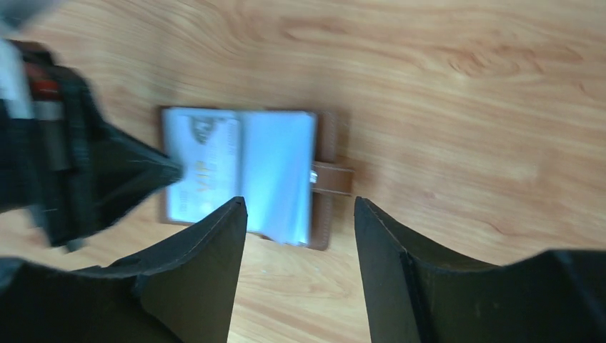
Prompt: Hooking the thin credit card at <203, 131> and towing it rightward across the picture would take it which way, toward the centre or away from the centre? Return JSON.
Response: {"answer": "toward the centre"}

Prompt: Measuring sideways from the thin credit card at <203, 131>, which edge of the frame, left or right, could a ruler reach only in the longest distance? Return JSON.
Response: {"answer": "right"}

